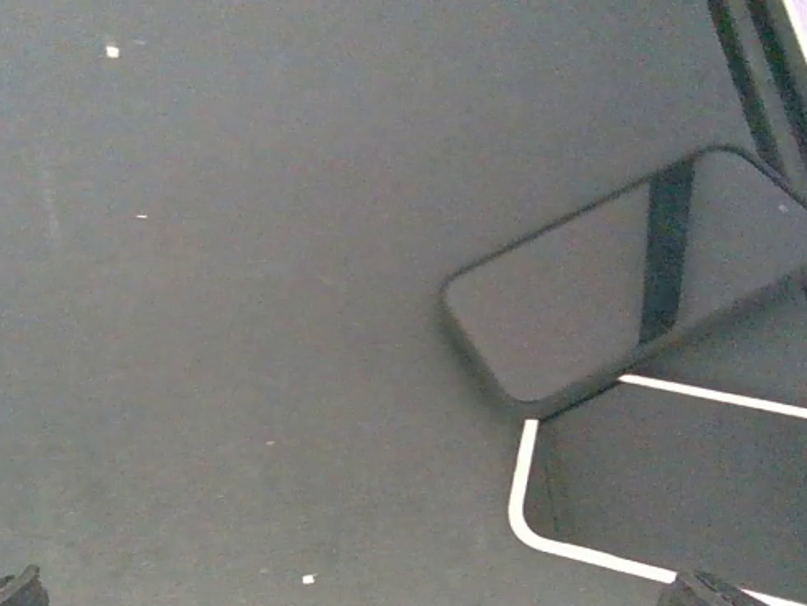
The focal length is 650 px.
Looking at this picture, how long is the black phone case at column 582, row 389 in inches? Roughly is fine. Leave out the unit.
6
